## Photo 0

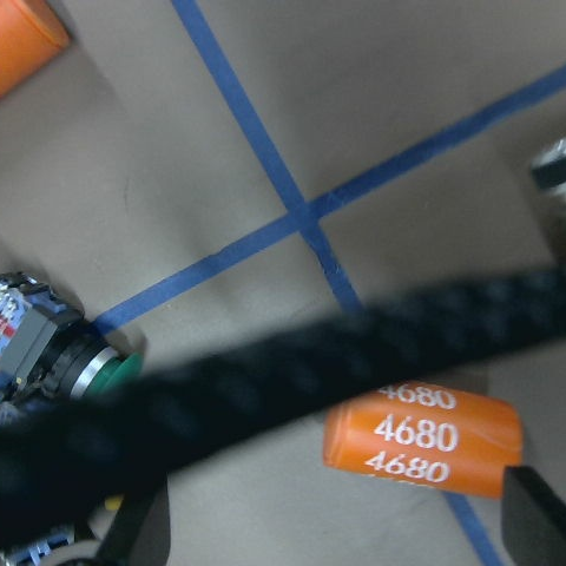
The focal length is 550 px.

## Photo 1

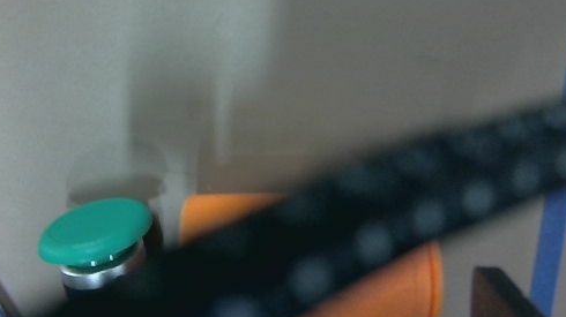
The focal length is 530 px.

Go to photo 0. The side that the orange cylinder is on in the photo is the right.
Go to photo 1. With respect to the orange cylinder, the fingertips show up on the left side of the frame.
